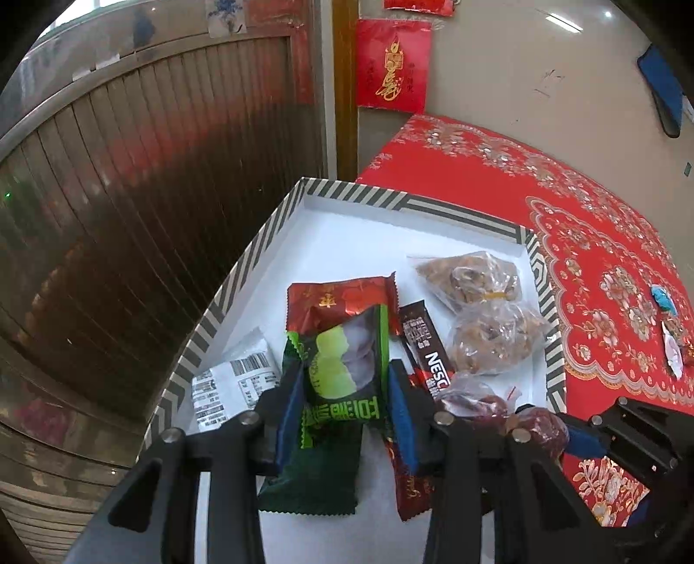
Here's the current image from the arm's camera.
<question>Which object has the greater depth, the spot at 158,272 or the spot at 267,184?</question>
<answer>Farther: the spot at 267,184</answer>
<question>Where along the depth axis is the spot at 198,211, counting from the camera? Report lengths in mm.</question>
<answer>About 340mm.</answer>
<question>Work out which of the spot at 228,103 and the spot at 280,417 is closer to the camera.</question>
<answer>It looks like the spot at 280,417 is nearer.</answer>
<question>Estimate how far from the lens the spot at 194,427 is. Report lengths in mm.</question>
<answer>Roughly 134mm from the viewpoint.</answer>
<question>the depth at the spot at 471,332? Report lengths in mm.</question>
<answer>147mm.</answer>
